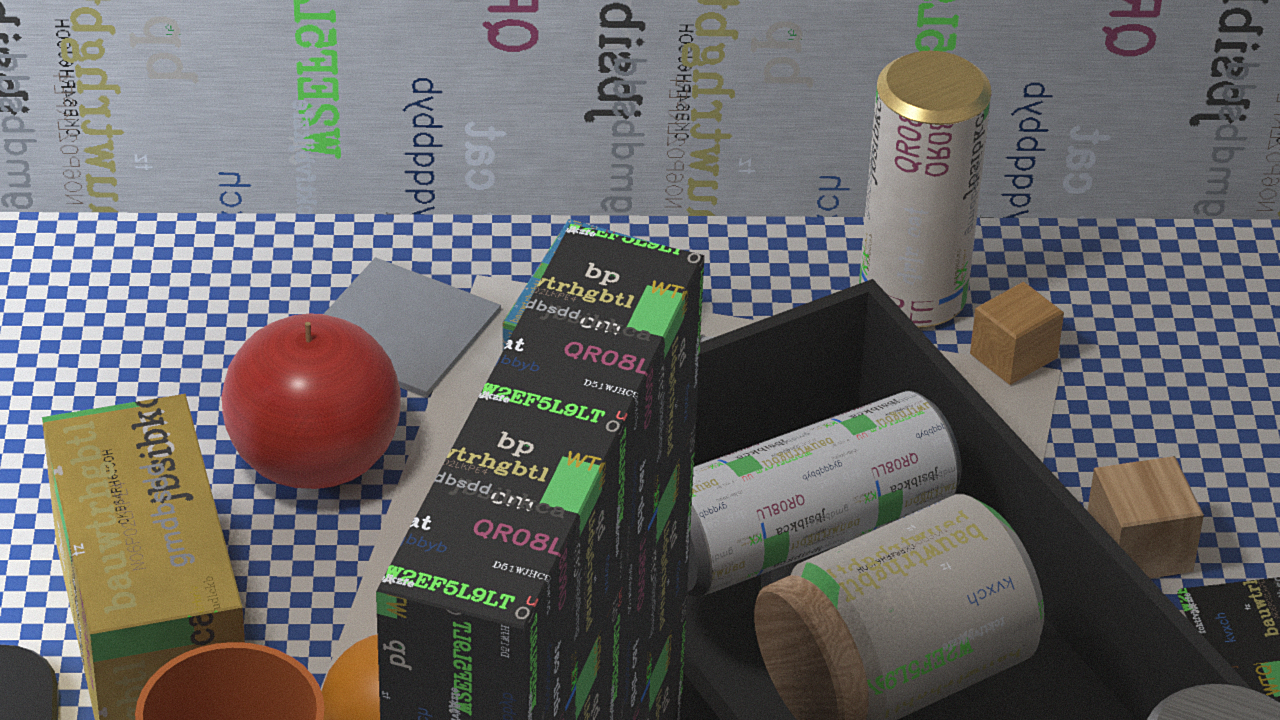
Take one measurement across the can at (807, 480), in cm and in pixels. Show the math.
Actual span ≈ 5.2 cm
Edges: (790, 432), (832, 546)
Span in pixels = √((832 - 790)² + (546 - 432)²) = 121 px
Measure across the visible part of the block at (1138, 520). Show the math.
Actual span ≈ 4.4 cm
Edges: (1102, 526), (1201, 511)
Span in pixels = √((1201 - 1102)² + (526 - 511)²) = 100 px
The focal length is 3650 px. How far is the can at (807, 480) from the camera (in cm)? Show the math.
Distance from the camera = focal length × actual span / span in pixels = 3650 × 5.2 / 121 = 156.9 cm
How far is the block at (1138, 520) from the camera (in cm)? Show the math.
Distance from the camera = focal length × actual span / span in pixels = 3650 × 4.4 / 100 = 160.6 cm
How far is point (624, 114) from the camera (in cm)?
205.5
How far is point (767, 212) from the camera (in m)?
2.11
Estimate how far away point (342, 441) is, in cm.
162.7
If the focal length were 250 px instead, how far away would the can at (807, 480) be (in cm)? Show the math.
Distance from the camera = focal length × actual span / span in pixels = 250 × 5.2 / 121 = 10.7 cm
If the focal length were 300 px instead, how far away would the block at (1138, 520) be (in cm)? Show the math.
Distance from the camera = focal length × actual span / span in pixels = 300 × 4.4 / 100 = 13.2 cm
